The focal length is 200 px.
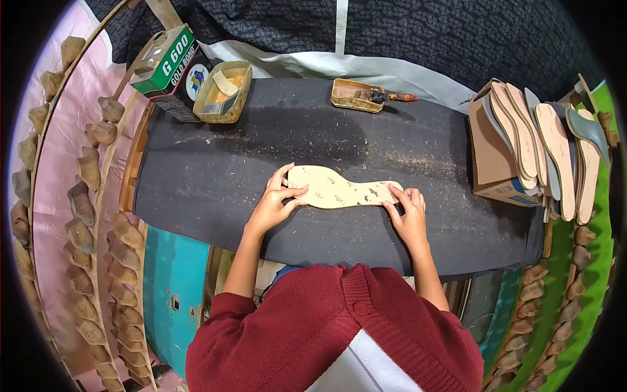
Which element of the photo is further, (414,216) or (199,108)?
(199,108)

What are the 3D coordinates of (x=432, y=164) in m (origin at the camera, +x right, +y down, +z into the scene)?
(0.302, -0.077, 0.467)

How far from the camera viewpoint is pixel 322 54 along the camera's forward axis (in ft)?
1.836

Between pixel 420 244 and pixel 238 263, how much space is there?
353 millimetres

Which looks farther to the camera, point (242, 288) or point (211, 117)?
point (211, 117)

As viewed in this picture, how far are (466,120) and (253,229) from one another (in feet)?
2.108

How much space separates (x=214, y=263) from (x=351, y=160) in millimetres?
963

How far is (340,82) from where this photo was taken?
442mm

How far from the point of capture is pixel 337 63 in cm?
59.7

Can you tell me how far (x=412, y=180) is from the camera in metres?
0.426

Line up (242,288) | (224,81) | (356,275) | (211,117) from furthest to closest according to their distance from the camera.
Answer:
(224,81), (211,117), (242,288), (356,275)

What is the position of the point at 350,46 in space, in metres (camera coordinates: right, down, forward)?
(0.102, -0.470, 0.509)

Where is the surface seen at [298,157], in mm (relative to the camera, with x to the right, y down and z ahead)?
(-46, -82, 451)

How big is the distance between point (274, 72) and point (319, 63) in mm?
280

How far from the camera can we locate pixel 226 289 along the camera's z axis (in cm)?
34.6

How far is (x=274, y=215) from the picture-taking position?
0.363 metres

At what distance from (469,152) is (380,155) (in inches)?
11.15

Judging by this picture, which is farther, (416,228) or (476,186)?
(476,186)

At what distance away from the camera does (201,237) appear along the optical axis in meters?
0.413

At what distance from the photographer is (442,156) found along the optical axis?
466 mm

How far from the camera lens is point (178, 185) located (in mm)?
438

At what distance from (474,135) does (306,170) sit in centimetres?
43.0

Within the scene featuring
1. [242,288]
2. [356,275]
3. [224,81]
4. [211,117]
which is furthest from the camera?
[224,81]
